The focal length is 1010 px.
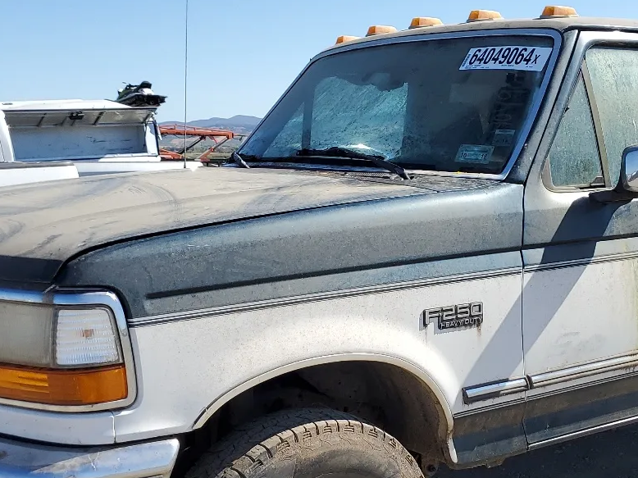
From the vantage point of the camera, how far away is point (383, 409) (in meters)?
3.58

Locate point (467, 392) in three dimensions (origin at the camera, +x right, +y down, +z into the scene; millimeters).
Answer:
(502, 518, 3374)

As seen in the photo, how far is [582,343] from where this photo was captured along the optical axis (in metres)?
3.65

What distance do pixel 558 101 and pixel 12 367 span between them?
6.90 ft

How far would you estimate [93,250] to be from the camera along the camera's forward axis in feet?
9.11

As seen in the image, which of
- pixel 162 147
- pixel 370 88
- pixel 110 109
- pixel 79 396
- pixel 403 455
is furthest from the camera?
pixel 162 147

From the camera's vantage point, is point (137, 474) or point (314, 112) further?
point (314, 112)

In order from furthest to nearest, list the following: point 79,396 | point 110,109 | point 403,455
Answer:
point 110,109, point 403,455, point 79,396

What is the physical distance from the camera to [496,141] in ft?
12.2

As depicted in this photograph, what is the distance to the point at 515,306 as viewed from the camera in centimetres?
346

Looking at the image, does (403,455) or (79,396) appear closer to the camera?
(79,396)

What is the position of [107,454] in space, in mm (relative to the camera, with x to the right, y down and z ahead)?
(-560, 575, 2743)

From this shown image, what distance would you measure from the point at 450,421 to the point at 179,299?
108 centimetres

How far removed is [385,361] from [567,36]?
5.07ft

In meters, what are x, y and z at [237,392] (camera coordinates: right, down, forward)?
(-0.23, 0.44, 2.92)

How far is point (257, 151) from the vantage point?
4.69 m

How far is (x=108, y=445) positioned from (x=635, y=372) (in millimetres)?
2093

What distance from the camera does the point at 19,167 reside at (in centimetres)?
658

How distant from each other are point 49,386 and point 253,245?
670 mm

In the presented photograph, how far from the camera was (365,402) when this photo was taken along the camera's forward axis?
360 cm

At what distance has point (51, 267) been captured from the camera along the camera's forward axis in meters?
2.75

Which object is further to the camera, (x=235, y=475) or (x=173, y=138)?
(x=173, y=138)

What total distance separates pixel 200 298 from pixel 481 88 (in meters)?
1.61
